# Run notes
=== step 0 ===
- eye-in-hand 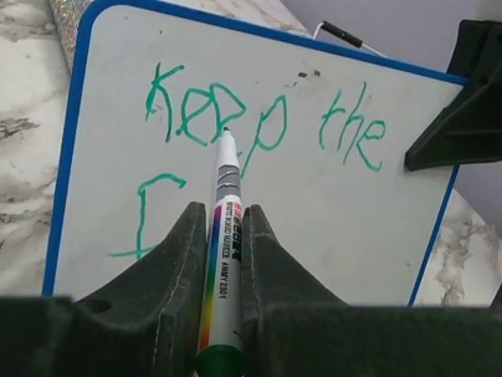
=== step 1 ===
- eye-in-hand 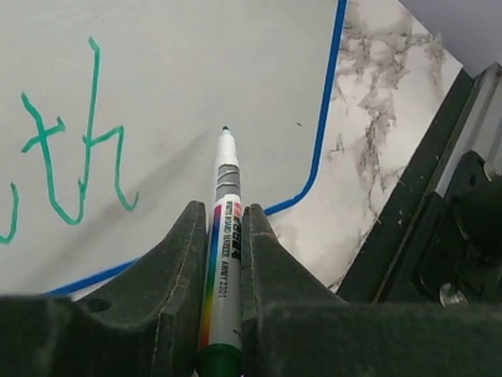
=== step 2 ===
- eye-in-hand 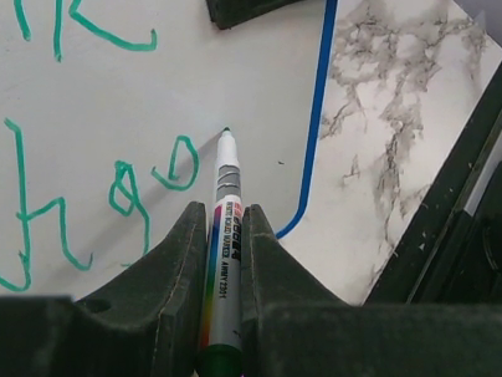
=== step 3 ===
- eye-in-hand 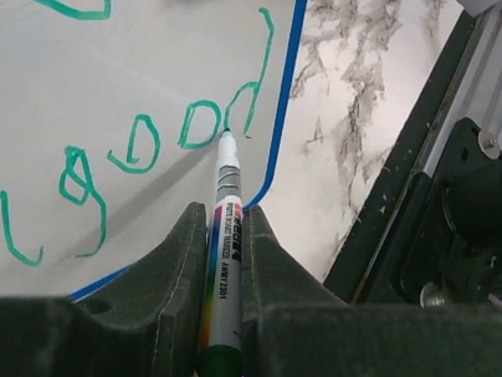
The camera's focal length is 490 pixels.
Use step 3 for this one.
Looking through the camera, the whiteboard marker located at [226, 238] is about 132 mm away.
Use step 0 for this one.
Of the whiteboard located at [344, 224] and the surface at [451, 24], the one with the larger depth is the surface at [451, 24].
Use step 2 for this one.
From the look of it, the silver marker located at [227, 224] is 139 mm from the camera.
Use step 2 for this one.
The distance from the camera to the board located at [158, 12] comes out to 164 mm.
